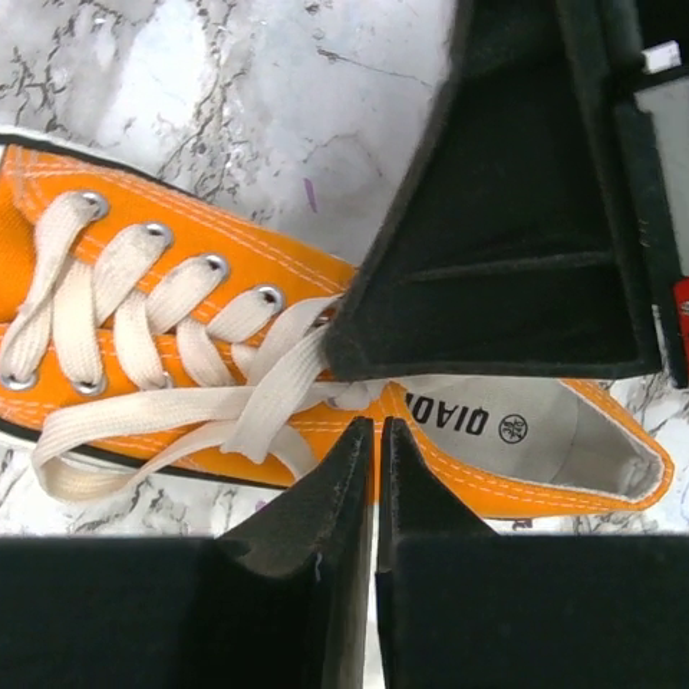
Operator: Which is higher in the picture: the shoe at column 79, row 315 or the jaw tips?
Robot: the shoe at column 79, row 315
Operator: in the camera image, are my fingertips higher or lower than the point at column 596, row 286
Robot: lower
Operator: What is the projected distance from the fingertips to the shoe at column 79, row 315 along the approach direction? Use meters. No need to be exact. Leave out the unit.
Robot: 0.03
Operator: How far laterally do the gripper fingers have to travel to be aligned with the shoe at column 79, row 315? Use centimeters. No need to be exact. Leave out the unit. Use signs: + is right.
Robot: -8
